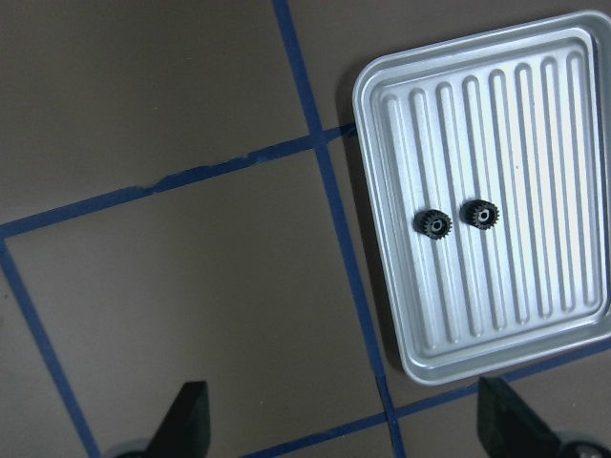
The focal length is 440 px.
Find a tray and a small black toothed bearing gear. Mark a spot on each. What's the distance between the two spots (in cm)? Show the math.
Tray: pixel (495, 116), depth ≈ 32.7 cm
Small black toothed bearing gear: pixel (433, 223), depth ≈ 33.2 cm
Difference in the image plane ≈ 9.0 cm
Depth difference = 33.2 − 32.7 = 0.5 cm
Distance = √(difference in the image plane² + depth difference²) = √(9.0² + 0.5²) = 9.0 cm
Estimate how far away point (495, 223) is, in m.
0.332
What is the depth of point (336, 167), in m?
0.325
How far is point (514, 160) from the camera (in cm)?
33.6
